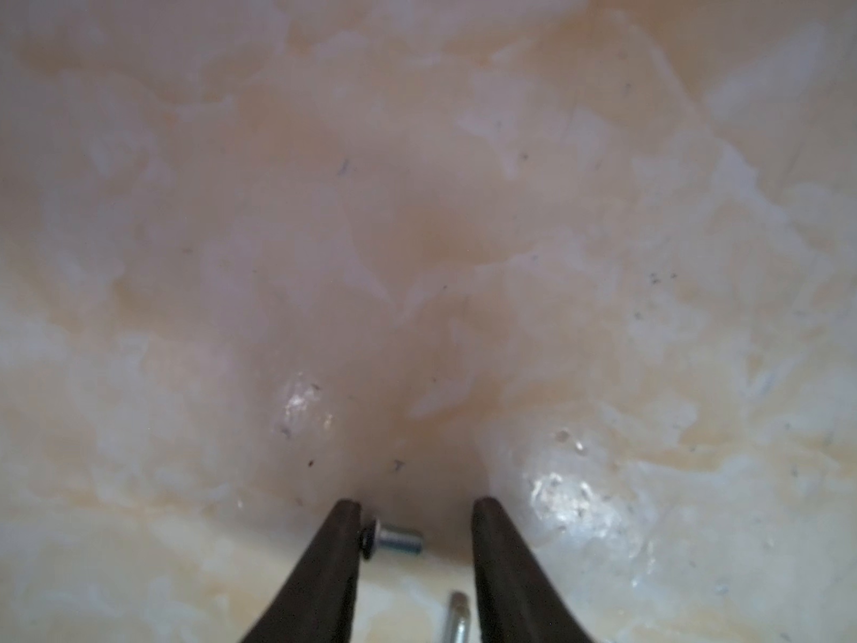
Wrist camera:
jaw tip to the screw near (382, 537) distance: 1.2 centimeters.
